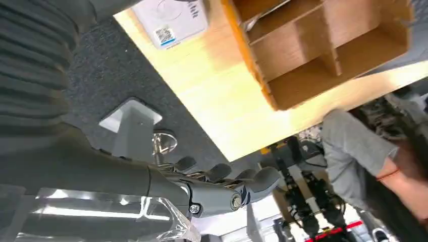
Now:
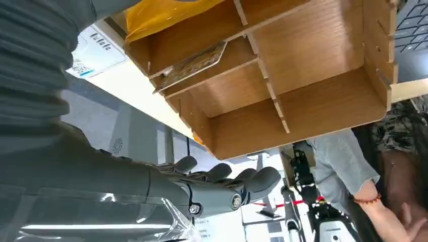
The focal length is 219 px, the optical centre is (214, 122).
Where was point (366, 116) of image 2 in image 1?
[395, 52]
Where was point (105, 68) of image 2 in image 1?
[184, 38]
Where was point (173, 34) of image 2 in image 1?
out of view
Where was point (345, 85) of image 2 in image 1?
[370, 39]
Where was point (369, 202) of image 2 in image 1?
[393, 174]
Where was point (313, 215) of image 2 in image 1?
out of view
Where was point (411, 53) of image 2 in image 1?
hidden
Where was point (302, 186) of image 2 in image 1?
[302, 218]
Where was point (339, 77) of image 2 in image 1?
[363, 36]
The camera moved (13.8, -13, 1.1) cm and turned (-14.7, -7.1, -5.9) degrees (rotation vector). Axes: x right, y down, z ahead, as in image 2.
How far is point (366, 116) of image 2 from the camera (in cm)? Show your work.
Match in image 1: (395, 52)
Lens distortion: small
Without the rotation = (395, 52) rotated by (14.7, 7.1, 5.9) degrees = (486, -5)
Disparity in y = -5 - 116 = -121 px
Pixels from centre = -5 - 122 = -127 px
Depth = (focal length · move down - pixels from centre · move ahead) / disparity = (219 · (-13) - (-127) · 1.1) / (-121) = (-2847 - (-139.7)) / (-121) = -2707.3 / (-121) = 22.4 cm
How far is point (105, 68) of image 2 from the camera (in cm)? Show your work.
Match in image 1: (184, 38)
Lens distortion: small
Without the rotation = (184, 38) rotated by (14.7, 7.1, 5.9) degrees = (222, -36)
Disparity in x = 222 - 105 = 117 px
Pixels from centre = 222 - 214 = 8 px
Depth = (focal length · move right - pixels from centre · move ahead) / disparity = (219 · 13.8 - 8 · 1.1) / 117 = (3022.2 - 8.8) / 117 = 3013.4 / 117 = 25.8 cm
